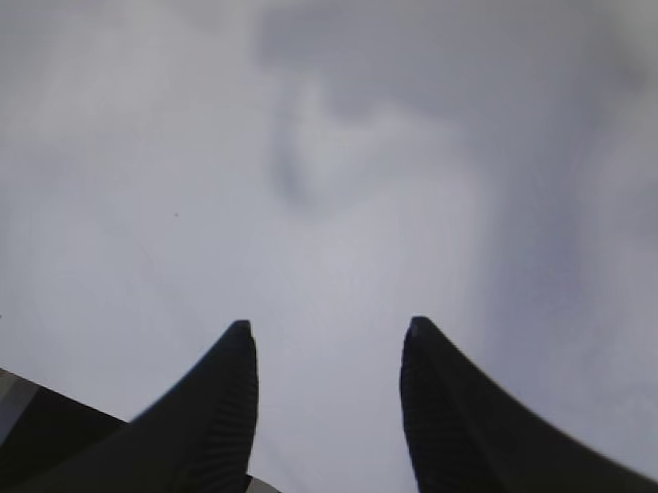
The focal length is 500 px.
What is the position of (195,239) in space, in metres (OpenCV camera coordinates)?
(-0.074, 0.007, 0.277)

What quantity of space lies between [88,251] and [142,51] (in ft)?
0.373

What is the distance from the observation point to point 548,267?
0.854 ft

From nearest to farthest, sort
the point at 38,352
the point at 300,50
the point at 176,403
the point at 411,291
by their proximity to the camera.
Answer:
the point at 176,403 → the point at 300,50 → the point at 411,291 → the point at 38,352

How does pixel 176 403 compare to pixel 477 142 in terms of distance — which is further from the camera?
pixel 477 142

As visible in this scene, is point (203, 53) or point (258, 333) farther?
point (258, 333)

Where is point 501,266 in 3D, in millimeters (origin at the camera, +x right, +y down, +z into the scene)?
(88, 21, 263)

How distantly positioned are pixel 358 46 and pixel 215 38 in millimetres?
71

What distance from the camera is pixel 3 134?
0.275m

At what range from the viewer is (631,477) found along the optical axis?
2.44 inches

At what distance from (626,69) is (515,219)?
0.084 meters

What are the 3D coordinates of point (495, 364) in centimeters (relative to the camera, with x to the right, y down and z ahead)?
(8.9, 7.5, 27.6)

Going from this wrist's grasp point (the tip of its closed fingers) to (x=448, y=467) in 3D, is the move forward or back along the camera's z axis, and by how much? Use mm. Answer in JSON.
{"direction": "back", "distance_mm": 38}

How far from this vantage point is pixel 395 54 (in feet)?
0.799

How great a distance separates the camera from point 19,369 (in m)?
0.309

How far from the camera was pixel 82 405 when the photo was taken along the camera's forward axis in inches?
12.61

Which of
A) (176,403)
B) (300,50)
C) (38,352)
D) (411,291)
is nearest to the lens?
(176,403)

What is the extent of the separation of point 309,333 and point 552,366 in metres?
0.132

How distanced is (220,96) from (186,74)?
0.020 m

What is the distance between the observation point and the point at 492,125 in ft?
0.809

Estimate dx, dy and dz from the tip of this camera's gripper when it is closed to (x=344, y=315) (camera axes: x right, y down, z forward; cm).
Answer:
(0.9, 2.4, 15.7)

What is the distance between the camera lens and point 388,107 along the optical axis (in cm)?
25.0

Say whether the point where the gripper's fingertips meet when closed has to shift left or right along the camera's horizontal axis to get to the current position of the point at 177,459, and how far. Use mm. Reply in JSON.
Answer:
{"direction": "left", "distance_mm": 19}

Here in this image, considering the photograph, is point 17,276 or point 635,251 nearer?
point 635,251

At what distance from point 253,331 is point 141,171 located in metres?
0.107

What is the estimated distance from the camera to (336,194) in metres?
0.263

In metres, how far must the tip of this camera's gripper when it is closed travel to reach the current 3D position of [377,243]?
0.149
